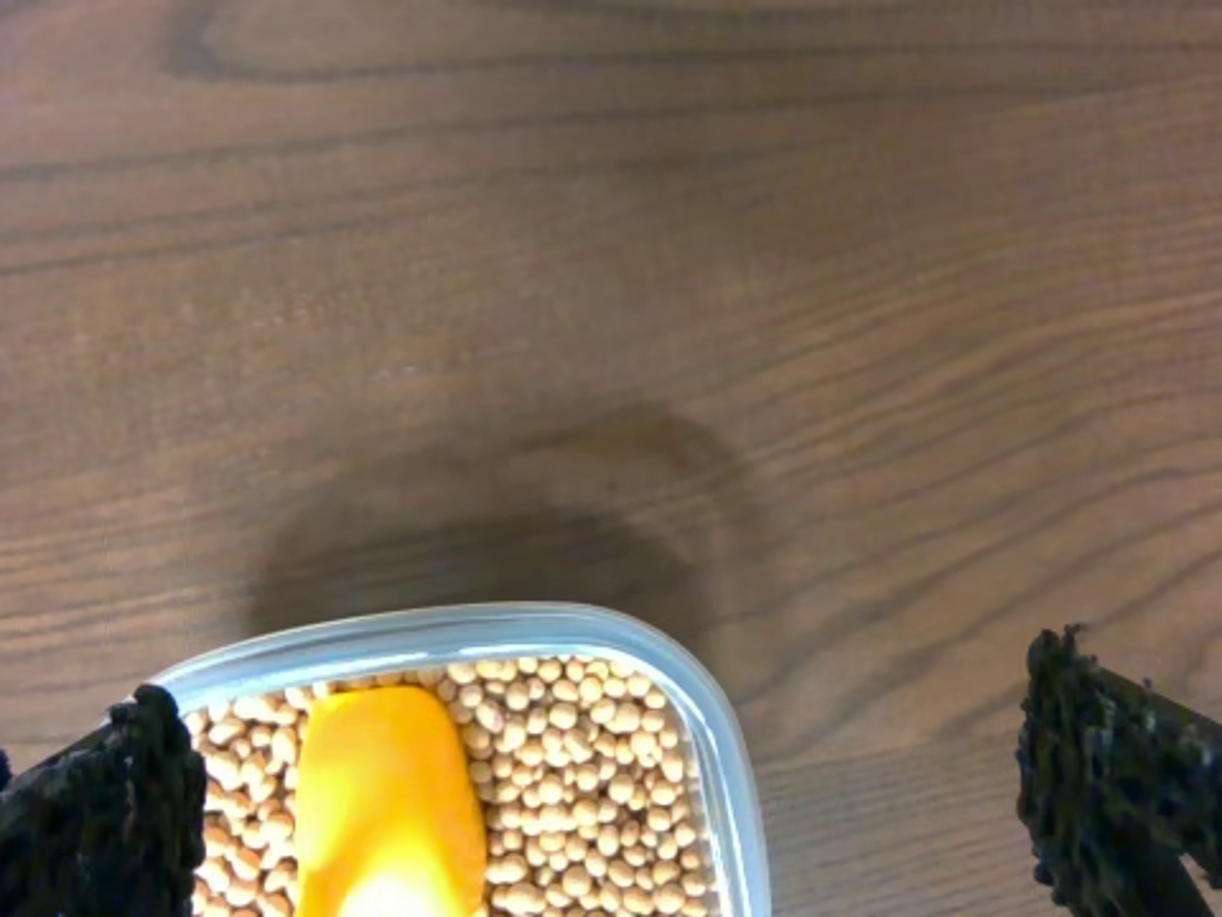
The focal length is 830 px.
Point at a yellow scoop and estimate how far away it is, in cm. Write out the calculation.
Location: (390, 818)
Endpoints: (296, 802), (477, 802)
Size in the image = 477 - 296 = 181 px
True size: about 4.2 cm
Depth = focal length * true size / size in the image = 830 * 4.2 / 181 = 19.3 cm
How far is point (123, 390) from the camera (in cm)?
26.0
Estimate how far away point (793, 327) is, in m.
0.26
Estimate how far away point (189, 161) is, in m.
0.26
